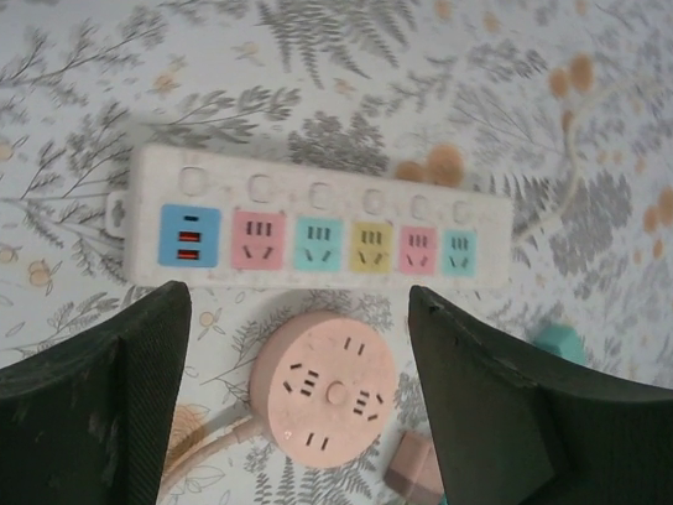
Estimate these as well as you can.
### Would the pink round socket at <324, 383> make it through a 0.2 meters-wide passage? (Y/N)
Y

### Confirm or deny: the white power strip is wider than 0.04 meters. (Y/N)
Y

